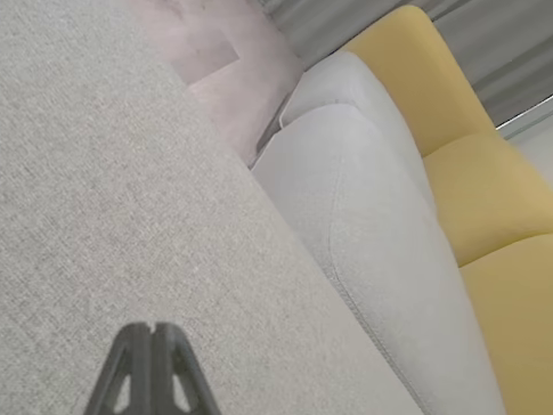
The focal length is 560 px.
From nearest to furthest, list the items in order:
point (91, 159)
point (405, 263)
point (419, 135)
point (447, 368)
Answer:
point (91, 159)
point (447, 368)
point (405, 263)
point (419, 135)

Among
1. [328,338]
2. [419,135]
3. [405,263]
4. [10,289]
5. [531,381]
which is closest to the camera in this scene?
[10,289]

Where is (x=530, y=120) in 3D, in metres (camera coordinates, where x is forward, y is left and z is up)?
(3.459, -1.335, 0.446)

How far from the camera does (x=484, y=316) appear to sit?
1450 mm

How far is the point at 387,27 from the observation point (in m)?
2.816

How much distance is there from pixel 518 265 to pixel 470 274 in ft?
0.411

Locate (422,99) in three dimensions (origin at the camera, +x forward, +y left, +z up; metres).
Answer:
(2.820, -0.633, 0.470)

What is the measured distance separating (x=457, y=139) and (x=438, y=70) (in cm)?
31.9

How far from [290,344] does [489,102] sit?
11.873 ft

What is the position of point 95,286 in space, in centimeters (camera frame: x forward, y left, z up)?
(18.7, 6.2, -2.7)

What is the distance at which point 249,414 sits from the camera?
22.3 cm

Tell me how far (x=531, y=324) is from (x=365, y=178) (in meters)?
0.602

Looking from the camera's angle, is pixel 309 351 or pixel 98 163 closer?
pixel 98 163

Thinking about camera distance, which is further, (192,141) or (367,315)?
(367,315)

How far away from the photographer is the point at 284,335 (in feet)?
0.960

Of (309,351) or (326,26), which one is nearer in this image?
(309,351)

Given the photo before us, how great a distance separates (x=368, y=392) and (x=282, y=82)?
2.553 metres

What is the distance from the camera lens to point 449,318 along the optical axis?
2.914 feet

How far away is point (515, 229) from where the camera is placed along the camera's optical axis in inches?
69.93

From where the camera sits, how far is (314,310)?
0.355m

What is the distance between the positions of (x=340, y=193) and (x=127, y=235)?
67.2 cm

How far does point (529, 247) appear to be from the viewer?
1643 mm

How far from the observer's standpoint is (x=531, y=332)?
1305mm
